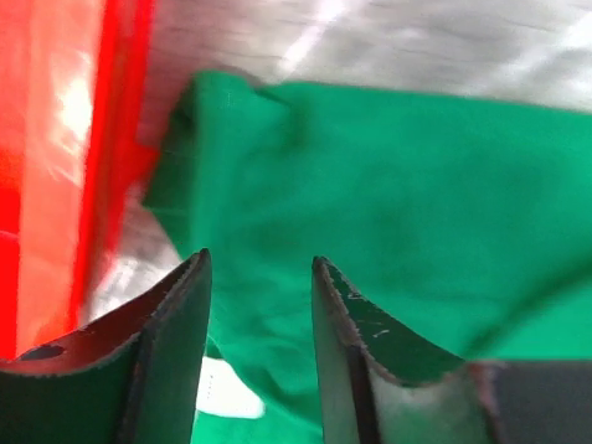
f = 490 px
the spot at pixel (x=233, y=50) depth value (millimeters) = 149
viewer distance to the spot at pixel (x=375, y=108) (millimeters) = 149
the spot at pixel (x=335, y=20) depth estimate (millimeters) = 143
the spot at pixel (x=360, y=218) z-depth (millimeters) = 165
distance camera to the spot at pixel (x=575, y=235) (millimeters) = 163
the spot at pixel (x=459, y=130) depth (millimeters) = 149
